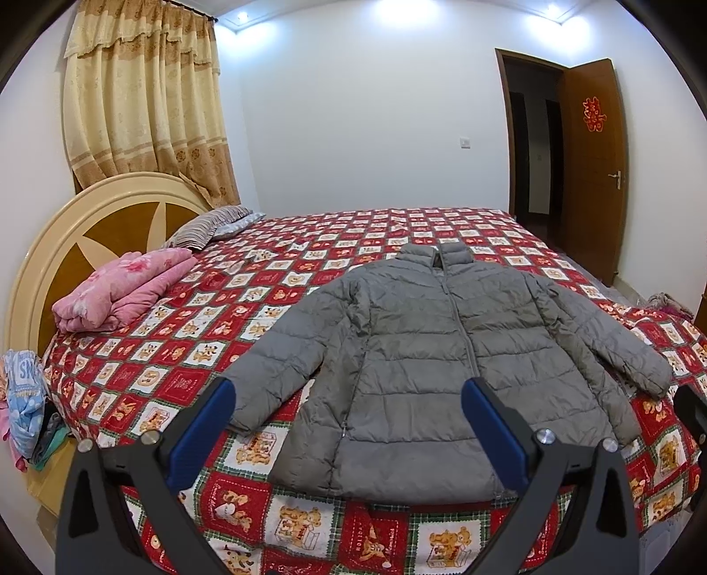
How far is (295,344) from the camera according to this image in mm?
476

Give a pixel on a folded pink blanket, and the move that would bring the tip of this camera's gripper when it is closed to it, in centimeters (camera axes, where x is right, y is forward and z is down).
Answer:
(119, 292), offset (-71.4, 50.6, -6.5)

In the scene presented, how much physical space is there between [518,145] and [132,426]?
4.666 meters

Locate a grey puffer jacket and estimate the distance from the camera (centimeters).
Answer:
(424, 354), 40.2 centimeters

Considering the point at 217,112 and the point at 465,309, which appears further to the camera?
the point at 217,112

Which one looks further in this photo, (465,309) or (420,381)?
(465,309)

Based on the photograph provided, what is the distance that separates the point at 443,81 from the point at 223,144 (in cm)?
196.7

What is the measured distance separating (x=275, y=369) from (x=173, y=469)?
37.3 cm

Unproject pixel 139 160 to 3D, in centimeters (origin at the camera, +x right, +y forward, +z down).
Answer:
(-120.7, 108.0, -82.7)

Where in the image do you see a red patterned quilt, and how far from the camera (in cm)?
(309, 266), 87.0 cm

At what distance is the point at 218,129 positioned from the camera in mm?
1640

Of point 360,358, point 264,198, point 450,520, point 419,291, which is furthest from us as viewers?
point 264,198

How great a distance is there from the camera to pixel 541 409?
26.8cm

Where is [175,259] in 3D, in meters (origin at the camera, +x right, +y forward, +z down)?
(-0.675, 0.915, -0.167)

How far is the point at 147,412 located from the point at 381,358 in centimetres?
41.1

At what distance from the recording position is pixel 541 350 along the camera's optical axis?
1.170 ft

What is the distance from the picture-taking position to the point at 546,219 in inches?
132.32

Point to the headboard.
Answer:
(89, 221)

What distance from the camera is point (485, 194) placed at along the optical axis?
6.998 feet

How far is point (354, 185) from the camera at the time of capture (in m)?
2.330

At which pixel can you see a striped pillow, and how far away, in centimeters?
[208, 226], 136.4 centimeters

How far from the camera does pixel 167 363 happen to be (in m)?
0.467
